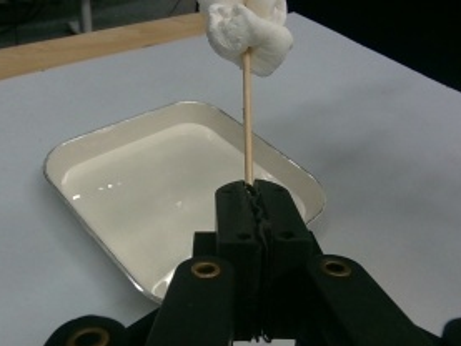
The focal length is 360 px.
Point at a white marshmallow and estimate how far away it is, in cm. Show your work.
Pixel: (245, 27)
Edge pixels: (208, 38), (292, 38)
Size in the image = 292 - 208 = 84 px
Physical size: about 2.4 cm
Distance = focal length * physical size / size in the image = 360 * 2.4 / 84 = 10.3 cm
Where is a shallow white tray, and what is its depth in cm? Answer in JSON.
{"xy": [137, 173], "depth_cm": 26.3}
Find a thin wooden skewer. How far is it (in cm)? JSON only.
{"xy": [247, 54], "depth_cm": 10.2}
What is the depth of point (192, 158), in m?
0.28
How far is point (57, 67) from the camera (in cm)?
34.9
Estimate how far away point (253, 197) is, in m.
0.10
